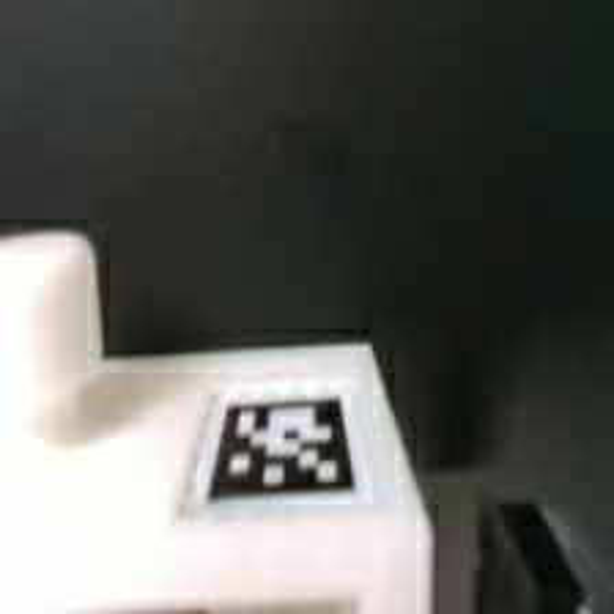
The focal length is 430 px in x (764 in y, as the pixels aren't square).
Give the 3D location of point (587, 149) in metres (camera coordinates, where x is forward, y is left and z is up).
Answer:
(0.090, -0.058, 0.018)

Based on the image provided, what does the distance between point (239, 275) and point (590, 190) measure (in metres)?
0.07

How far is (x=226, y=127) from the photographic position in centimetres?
8.7

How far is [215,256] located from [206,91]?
0.061 ft

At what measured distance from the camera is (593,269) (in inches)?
3.70

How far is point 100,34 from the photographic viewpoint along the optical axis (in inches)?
3.30

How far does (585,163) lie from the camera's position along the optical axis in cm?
9.1

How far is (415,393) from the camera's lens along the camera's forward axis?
9.6 cm

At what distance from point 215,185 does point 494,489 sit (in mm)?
73

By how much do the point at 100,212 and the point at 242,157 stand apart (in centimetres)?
3.0

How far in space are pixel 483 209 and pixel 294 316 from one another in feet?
0.14

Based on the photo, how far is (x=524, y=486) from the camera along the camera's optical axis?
10.0 cm

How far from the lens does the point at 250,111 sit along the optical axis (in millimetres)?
87

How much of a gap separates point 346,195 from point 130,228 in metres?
0.04

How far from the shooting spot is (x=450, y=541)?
101 mm

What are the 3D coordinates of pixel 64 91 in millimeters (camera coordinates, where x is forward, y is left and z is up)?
(85, 48, 23)

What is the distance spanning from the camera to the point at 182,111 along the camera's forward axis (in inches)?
3.40

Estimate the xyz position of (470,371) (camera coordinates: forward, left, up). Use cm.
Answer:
(9.6, -3.5, -0.9)
